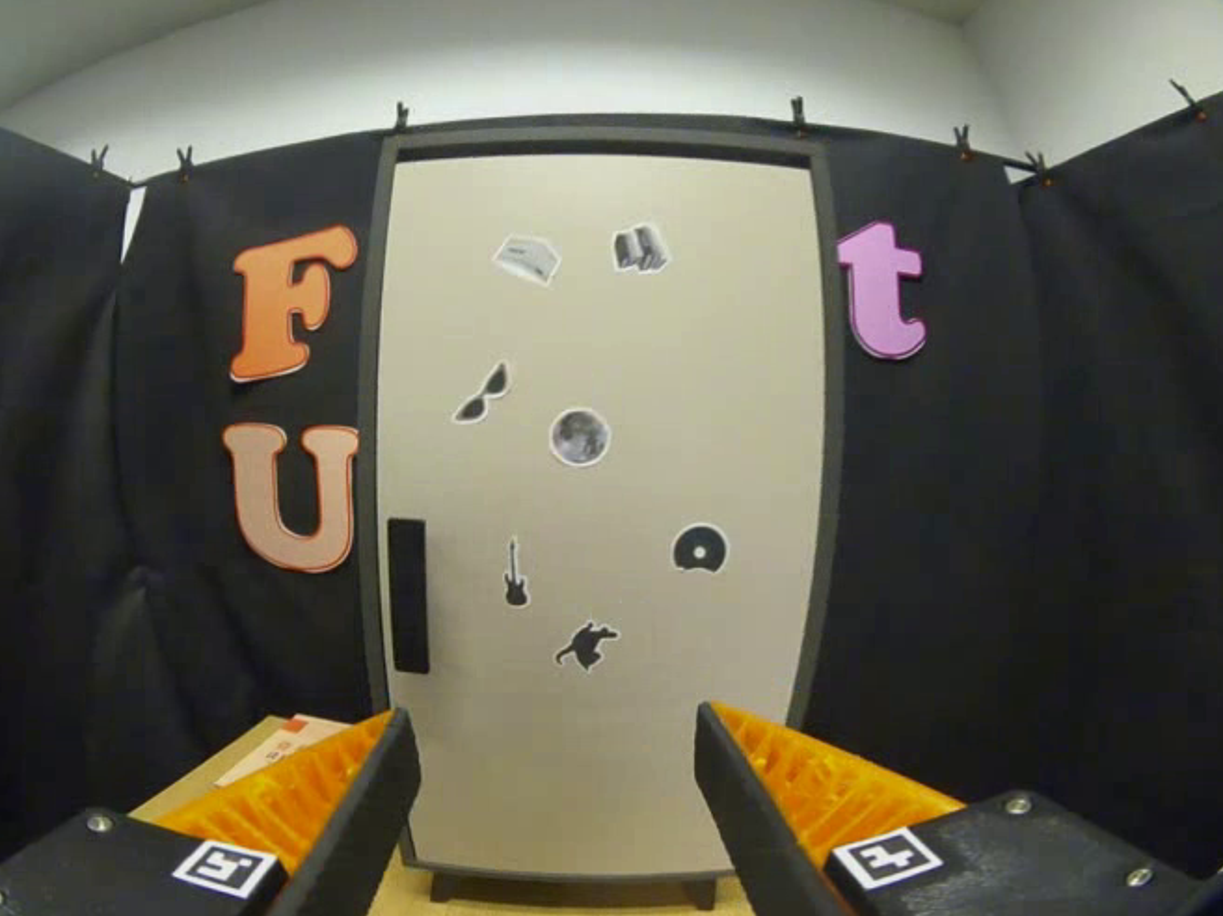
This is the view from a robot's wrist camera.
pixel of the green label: Not in view.
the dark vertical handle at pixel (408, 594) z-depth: 43cm.
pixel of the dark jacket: Can't see any dark jacket.
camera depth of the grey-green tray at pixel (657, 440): No grey-green tray in view.
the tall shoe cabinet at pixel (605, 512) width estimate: 33cm.
